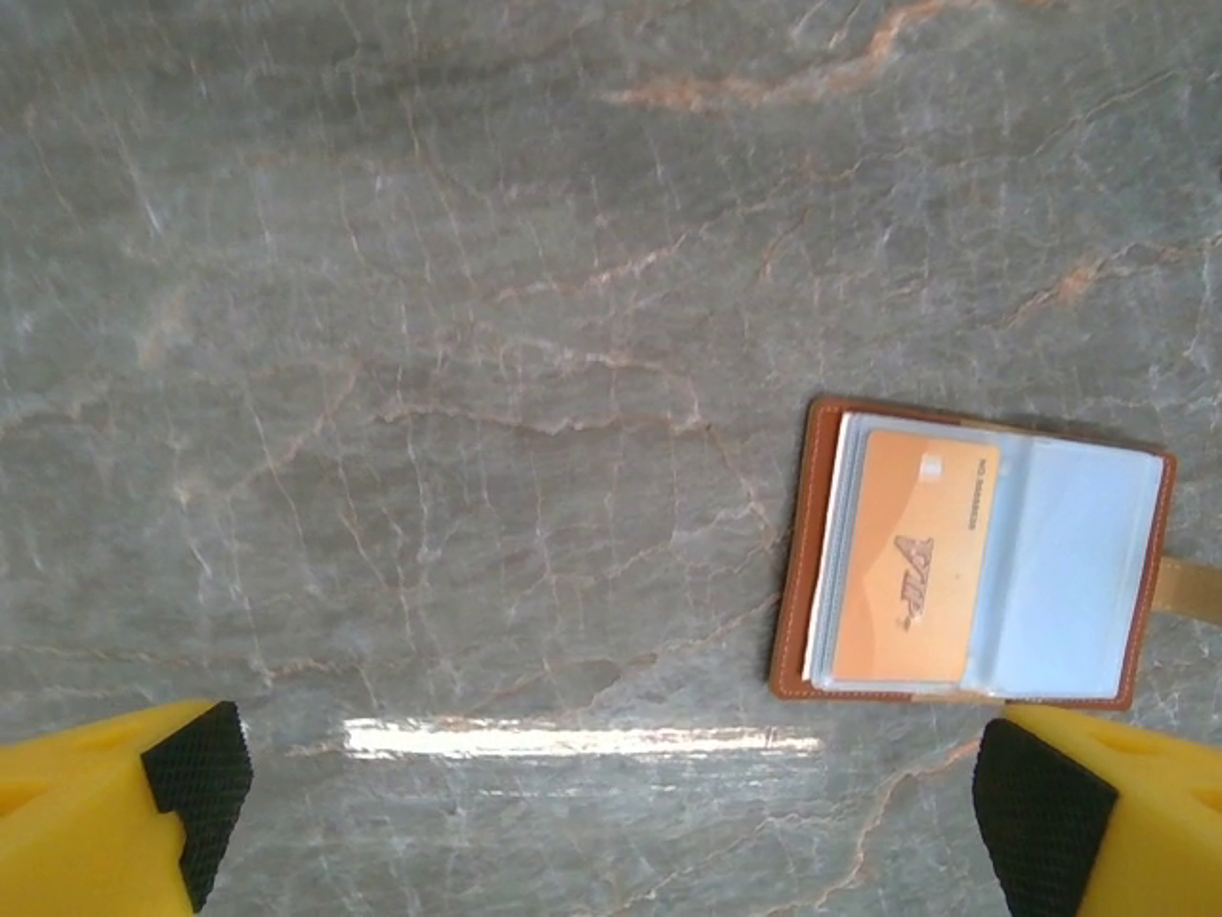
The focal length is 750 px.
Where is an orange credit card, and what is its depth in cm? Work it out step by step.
Position in the image: (911, 558)
Endpoints: (898, 678), (934, 438)
Apparent span = sqrt((934 - 898)^2 + (678 - 438)^2) = 243 px
Physical span ≈ 8.5 cm
Distance from the camera = focal length * physical span / apparent span = 750 * 8.5 / 243 = 26.2 cm
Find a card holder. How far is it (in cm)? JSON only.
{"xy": [974, 562], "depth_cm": 26.6}
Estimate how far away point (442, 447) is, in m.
0.227
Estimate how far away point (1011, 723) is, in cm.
8.7
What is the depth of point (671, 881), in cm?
26.4
